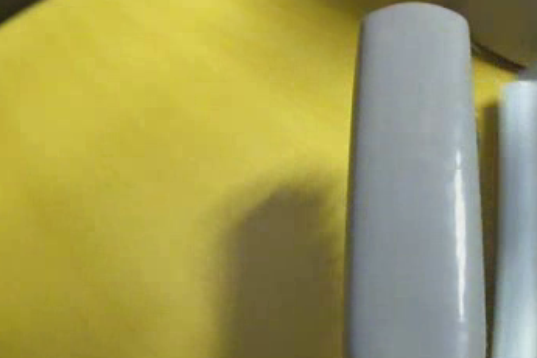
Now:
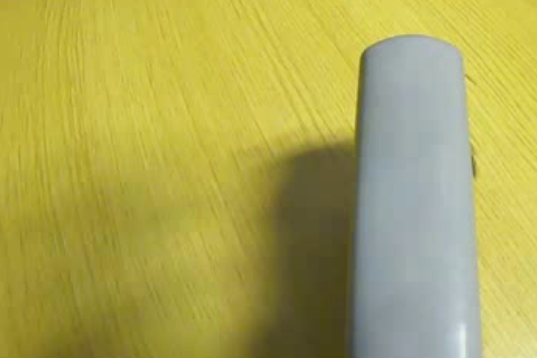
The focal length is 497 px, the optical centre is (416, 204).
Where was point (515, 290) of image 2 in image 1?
out of view
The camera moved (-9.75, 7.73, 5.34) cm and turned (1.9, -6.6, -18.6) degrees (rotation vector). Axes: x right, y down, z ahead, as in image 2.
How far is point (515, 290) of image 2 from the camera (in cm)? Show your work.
In image 1: out of view, so can't triangulate
Depth by eye ~ 21.7 cm
